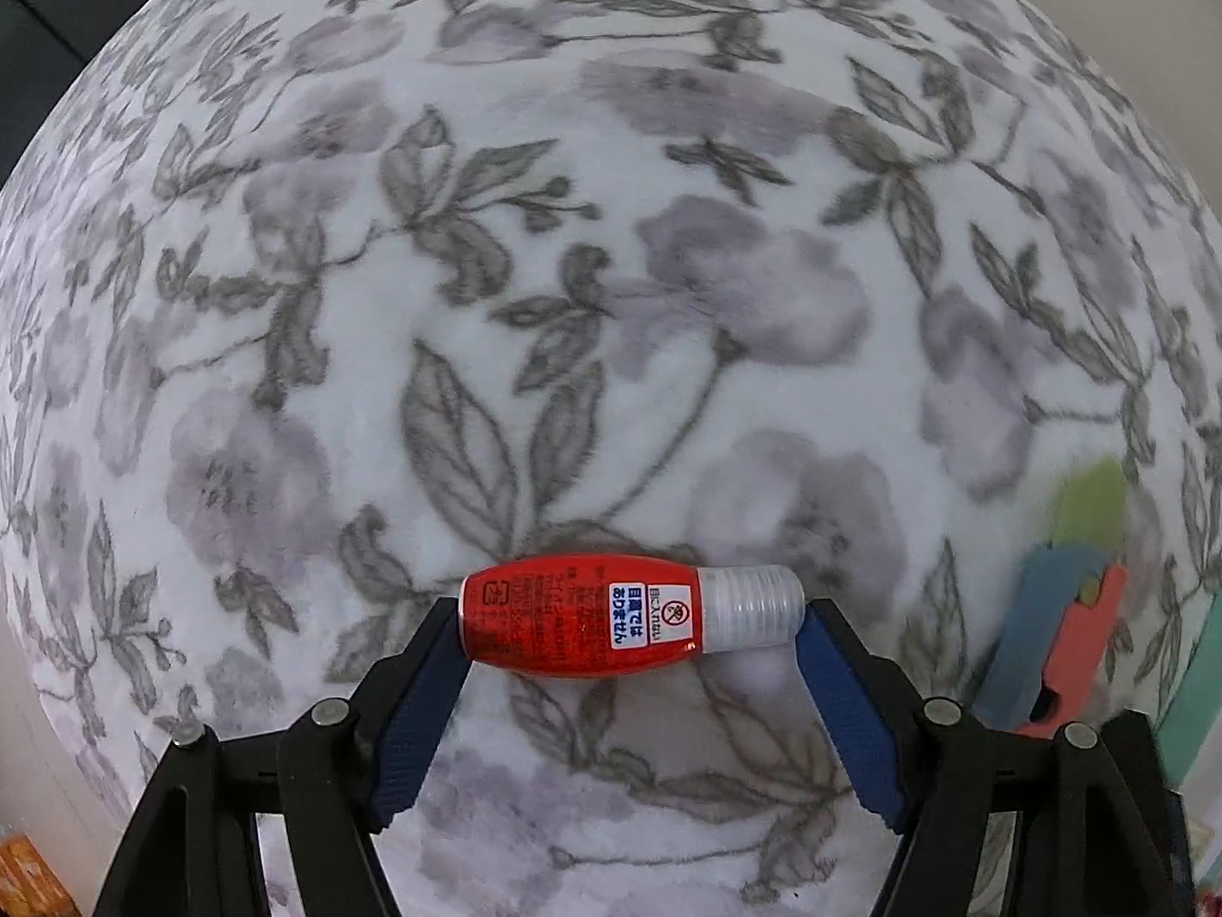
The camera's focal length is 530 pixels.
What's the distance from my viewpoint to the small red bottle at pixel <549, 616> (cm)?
10.3 centimeters

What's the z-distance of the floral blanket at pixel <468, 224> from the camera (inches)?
4.9 inches

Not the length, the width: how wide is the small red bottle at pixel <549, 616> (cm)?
2.4 centimeters

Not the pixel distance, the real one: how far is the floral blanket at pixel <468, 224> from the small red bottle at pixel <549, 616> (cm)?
9.9 centimeters

